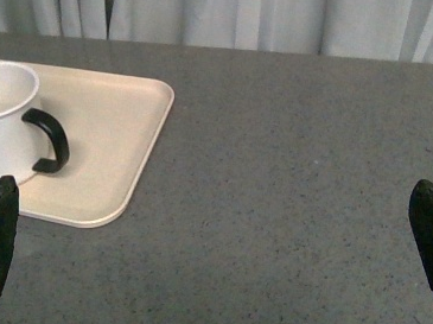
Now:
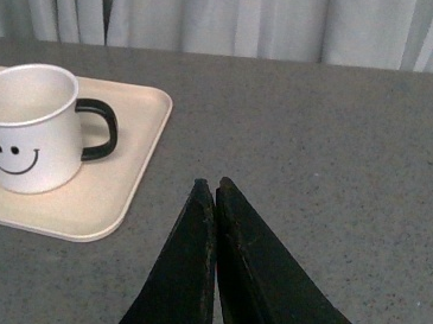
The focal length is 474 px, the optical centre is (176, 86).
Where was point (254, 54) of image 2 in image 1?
[254, 46]
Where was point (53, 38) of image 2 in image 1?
[56, 33]
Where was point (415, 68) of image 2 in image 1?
[414, 58]
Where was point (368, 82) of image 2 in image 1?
[367, 73]
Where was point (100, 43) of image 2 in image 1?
[102, 37]
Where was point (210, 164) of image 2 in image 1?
[211, 153]
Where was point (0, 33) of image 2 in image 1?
[4, 29]
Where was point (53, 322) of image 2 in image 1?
[59, 303]
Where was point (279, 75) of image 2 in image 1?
[279, 67]
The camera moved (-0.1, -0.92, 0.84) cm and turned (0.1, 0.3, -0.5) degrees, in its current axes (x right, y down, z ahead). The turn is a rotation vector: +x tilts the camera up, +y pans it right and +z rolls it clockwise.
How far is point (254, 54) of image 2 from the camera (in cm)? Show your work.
Match in image 1: (254, 46)
Lens distortion: small
With the camera's turn undone = (254, 46) rotated by (-0.1, -0.3, 0.5) degrees = (252, 48)
Shift in y = 48 - 54 = -6 px, too small to triangulate
Depth by eye ≈ 65.2 cm
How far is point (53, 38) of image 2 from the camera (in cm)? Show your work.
Match in image 1: (56, 33)
Lens distortion: small
With the camera's turn undone = (56, 33) rotated by (-0.1, -0.3, 0.5) degrees = (54, 33)
Shift in y = 33 - 38 = -5 px, too small to triangulate
Depth by eye ≈ 71.0 cm
